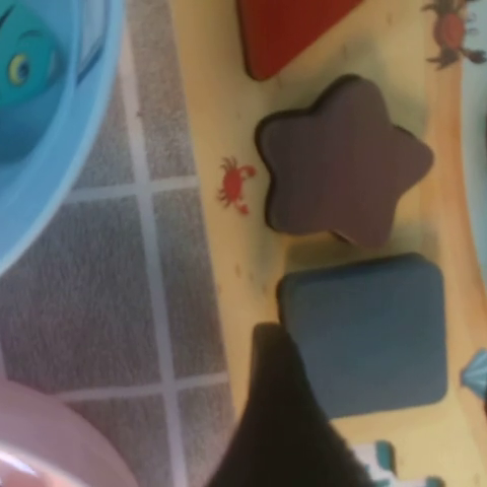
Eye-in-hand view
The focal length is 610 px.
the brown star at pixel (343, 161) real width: 1.3in
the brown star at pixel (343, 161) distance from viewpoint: 5.2in
